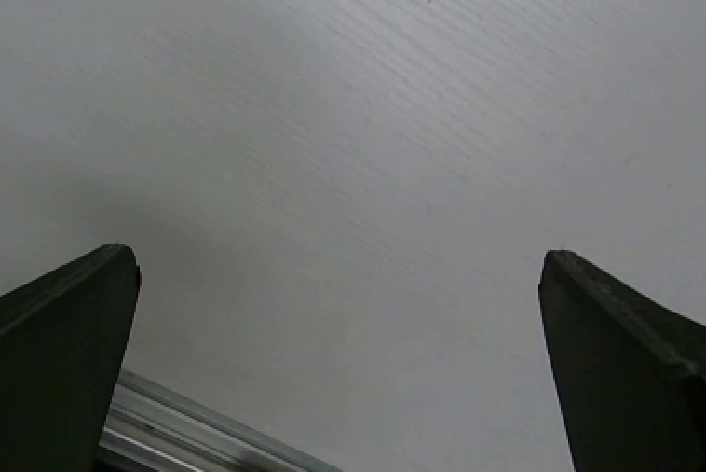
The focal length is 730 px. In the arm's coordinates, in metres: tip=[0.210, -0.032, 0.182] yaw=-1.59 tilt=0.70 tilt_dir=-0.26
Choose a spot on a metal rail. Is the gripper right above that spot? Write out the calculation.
Metal rail: at (164, 435)
Where the gripper would land: (273, 141)
Error right in the picture ≈ -0.054 m
Error up in the picture ≈ -0.139 m
Picture right, in the arm's axes = (cos(yaw), sin(yaw)) = (cos(-1.59), sin(-1.59)) = (-0.019, -1.000)
Picture up, in the arm's axes = (-sin(yaw), cos(yaw)) = (1.000, -0.019)
Move = error right × picture right + error up × picture up = -0.054 × (-0.019, -1.000) + (-0.139) × (1.000, -0.019) = (-0.138, 0.057) m
New position = tip + move = (0.210, -0.032) + (-0.138, 0.057) = (0.072, 0.025) m
Length of the move = √((-0.138)² + 0.057²) = 0.149 m
Lined up (within 0.02 m)? 0.149 ≥ 0.02, so no
